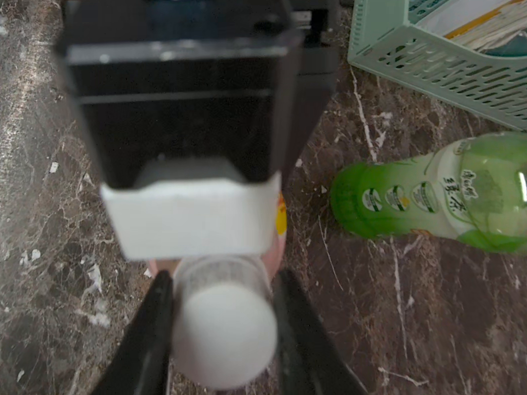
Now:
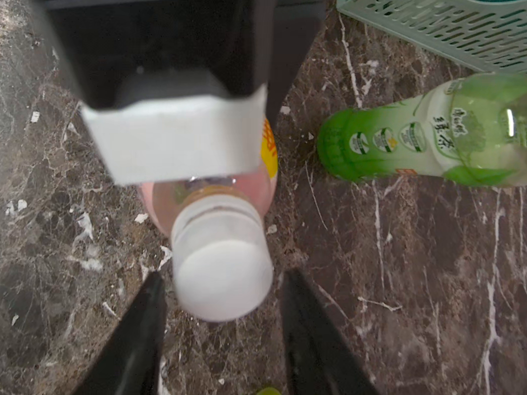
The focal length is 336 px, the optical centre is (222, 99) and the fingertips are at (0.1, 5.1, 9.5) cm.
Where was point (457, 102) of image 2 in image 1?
[468, 162]
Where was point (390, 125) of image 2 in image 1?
[401, 183]
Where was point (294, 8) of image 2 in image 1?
[308, 77]
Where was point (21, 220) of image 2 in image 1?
[33, 270]
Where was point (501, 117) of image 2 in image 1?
[516, 178]
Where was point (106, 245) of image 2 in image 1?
[115, 299]
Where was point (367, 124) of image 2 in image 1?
[380, 180]
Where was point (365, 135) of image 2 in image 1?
[378, 192]
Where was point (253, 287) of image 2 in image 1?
[258, 354]
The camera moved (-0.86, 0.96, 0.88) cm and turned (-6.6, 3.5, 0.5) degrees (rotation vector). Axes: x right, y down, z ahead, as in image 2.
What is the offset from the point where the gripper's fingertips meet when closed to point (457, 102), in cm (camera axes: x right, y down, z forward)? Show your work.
Match in image 1: (468, 162)
Lens distortion: small
Corrected for the turn = (468, 162) rotated by (6.6, -3.5, -0.5) degrees = (435, 119)
Shift in x = 435 - 457 = -22 px
Pixels from centre = 435 - 222 = 213 px
Depth = (focal length * move right - pixels from centre * move ahead) / shift = (336 * (-0.86) - 213 * 0.88) / (-22) = (-288.96 - 187.44) / (-22) = -476.4 / (-22) = 21.7 cm
Right of the camera = (x - centre x) * depth / focal length = (457 - 222) * 21.7 / 336 = 15.2 cm
Down from the camera = (y - centre y) * depth / focal length = (102 - 99) * 21.7 / 336 = 0.2 cm
Offset = (right, down, depth) - fingertips = (15.2, 0.2, 21.7) - (0.1, 5.1, 9.5) = (15.1, -4.9, 12.2) cm
Between the fingers? no
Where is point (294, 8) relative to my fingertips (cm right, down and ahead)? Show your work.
Match in image 1: (308, 77)
Lens distortion: small, but non-square pixels can throw off triangulation
Depth ~ 12.1 cm
Right of the camera ~ 2.6 cm
Down from the camera ~ -3.1 cm
Offset = (right, down, depth) - fingertips = (2.6, -3.1, 12.1) - (0.1, 5.1, 9.5) = (2.5, -8.2, 2.6) cm
Between the fingers? no
